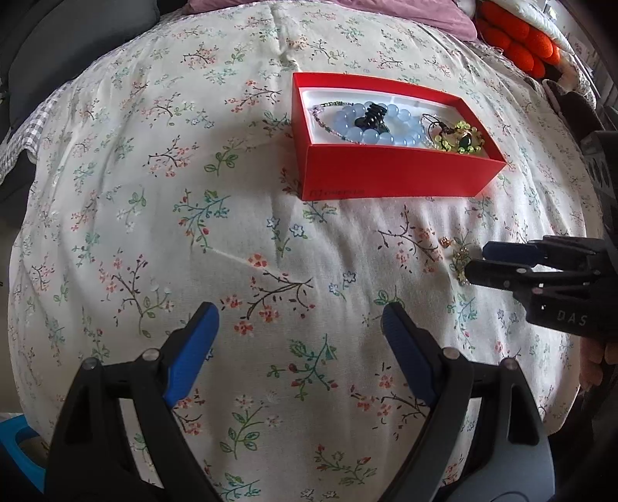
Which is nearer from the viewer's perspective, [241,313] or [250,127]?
[241,313]

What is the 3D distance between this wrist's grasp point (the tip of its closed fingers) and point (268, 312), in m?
0.02

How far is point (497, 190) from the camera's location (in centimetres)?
18.6

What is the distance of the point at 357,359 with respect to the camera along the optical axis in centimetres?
13.3

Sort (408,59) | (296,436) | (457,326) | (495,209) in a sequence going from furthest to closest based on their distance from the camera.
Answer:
(408,59) > (495,209) > (457,326) > (296,436)

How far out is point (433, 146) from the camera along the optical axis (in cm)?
15.6

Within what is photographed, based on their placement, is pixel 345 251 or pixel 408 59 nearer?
pixel 345 251

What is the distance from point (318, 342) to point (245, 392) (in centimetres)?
5.5

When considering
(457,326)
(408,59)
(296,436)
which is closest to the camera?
(296,436)

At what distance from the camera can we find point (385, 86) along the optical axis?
6.65 inches

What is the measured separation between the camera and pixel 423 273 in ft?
0.52

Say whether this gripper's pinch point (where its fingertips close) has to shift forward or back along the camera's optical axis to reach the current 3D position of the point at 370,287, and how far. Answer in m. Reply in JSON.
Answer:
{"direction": "forward", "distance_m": 0.024}

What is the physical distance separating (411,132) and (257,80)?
0.580 ft

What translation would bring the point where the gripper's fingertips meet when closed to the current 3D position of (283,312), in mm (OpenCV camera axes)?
(-9, 8, 11)

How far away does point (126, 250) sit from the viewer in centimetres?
15.3

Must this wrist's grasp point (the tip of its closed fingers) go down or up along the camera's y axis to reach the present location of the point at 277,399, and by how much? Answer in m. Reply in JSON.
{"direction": "down", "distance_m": 0.058}

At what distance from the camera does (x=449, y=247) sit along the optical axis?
168 mm

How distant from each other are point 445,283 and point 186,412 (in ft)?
0.67

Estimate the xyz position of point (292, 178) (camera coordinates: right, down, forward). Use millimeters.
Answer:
(-5, -48, 174)

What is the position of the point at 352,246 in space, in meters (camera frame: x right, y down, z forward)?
(0.037, 0.003, 0.163)

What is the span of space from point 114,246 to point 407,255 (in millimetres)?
233

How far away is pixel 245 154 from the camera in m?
0.18

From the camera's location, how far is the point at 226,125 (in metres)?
0.20

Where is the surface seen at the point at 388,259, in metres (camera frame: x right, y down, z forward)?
(0.064, 0.012, 0.161)

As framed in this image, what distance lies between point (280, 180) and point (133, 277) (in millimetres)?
134

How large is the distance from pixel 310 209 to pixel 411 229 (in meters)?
0.08

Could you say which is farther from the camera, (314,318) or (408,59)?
(408,59)
